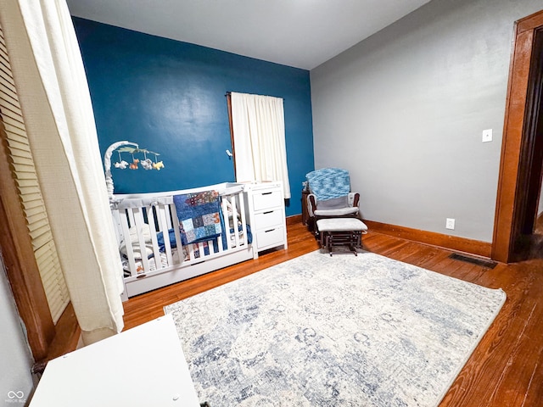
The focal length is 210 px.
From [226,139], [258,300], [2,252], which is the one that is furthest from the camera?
[226,139]

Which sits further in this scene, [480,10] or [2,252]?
[480,10]

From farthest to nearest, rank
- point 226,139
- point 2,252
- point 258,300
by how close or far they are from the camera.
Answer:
point 226,139 → point 258,300 → point 2,252

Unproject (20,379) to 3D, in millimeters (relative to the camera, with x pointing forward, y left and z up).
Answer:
(613, 716, -503)

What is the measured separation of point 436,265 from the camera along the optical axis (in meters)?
1.95

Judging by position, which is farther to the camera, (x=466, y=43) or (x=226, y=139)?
(x=226, y=139)

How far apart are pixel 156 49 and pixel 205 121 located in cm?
87

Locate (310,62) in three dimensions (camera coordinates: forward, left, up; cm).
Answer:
(324, -58, 213)

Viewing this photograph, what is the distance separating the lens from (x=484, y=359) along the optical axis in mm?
1039

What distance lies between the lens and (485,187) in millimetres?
1979

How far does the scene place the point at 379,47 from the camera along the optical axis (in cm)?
256

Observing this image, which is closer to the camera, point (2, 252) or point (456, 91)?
point (2, 252)

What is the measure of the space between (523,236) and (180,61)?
4297mm

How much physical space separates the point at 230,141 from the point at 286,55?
4.71ft

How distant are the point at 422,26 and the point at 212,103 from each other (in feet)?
8.00

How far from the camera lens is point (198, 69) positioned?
8.66 feet

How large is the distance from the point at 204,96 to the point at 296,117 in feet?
4.83

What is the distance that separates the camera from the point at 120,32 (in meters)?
2.20

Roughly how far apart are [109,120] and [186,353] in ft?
7.66

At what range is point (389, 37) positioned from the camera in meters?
2.46

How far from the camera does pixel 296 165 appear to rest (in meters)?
3.59

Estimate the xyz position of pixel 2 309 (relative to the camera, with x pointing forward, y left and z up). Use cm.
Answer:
(60, 76, -30)

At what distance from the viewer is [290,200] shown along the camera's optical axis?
3.62 m
